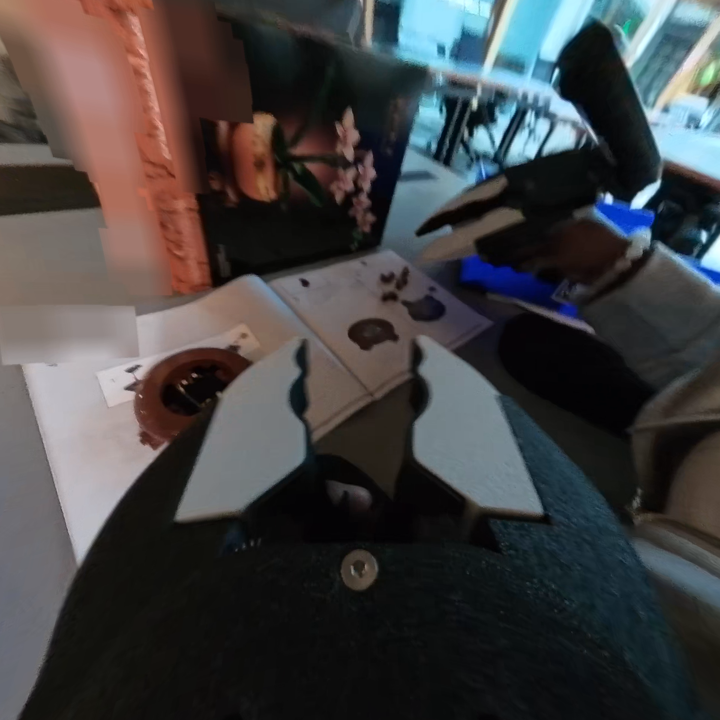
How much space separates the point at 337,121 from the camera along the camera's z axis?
0.872 feet

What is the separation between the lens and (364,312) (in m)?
0.328

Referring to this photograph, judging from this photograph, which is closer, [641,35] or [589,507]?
[589,507]

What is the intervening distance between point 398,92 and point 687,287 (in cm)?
30.2

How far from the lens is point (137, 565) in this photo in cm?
5.4

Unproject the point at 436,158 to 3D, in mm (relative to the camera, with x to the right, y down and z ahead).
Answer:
(765, -2006, 3012)

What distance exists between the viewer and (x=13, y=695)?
12.1 cm

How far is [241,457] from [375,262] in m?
0.364

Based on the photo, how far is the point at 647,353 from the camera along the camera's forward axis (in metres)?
0.272

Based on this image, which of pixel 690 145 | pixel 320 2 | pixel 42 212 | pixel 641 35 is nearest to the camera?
pixel 320 2

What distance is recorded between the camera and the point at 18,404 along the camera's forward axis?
195 mm

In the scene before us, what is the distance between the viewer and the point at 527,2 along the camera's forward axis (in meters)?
3.750

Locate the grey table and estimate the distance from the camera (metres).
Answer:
(35, 448), 0.180 metres

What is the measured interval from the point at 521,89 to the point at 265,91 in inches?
134.02

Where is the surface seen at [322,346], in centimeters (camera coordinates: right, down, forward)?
(-3.5, -1.3, 28.1)

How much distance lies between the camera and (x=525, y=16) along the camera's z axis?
150.41 inches

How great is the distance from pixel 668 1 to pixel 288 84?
659.3cm

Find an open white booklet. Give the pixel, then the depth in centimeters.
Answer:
[335,311], 31.8 centimeters
